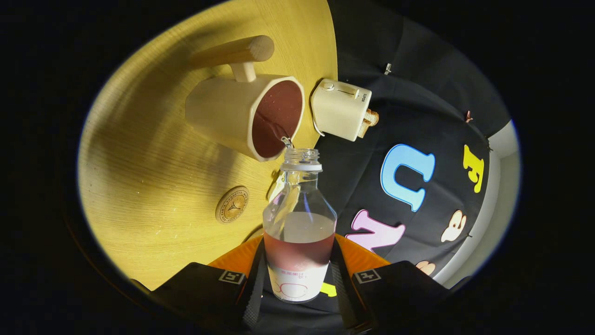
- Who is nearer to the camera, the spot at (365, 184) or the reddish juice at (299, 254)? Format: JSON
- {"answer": "reddish juice at (299, 254)"}
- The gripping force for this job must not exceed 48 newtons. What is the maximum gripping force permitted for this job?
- The maximum permitted gripping force is 48 newtons.
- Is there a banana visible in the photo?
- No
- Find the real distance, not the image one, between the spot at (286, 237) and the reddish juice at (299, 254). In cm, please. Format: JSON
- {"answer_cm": 1.8}
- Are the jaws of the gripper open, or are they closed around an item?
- Closed around a bottle
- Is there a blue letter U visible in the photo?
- Yes
